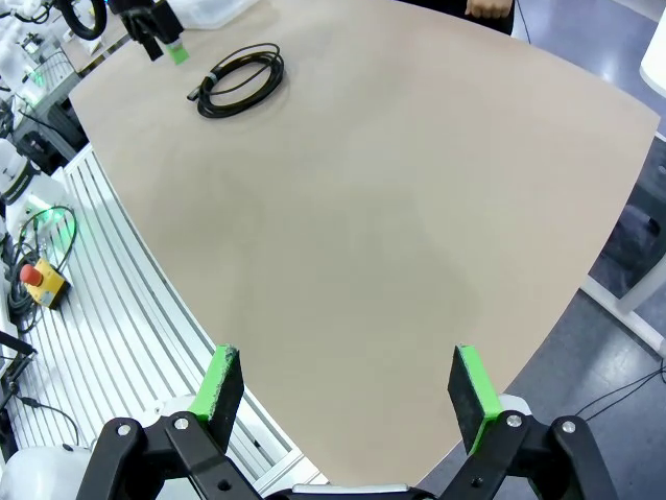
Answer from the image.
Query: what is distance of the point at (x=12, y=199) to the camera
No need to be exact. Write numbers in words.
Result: Sixty-eight centimetres
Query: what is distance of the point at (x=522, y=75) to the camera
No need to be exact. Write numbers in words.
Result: Forty-three centimetres
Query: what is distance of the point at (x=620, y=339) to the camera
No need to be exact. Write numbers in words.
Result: Ninety-seven centimetres
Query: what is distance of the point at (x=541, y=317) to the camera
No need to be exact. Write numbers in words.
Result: Twenty-nine centimetres
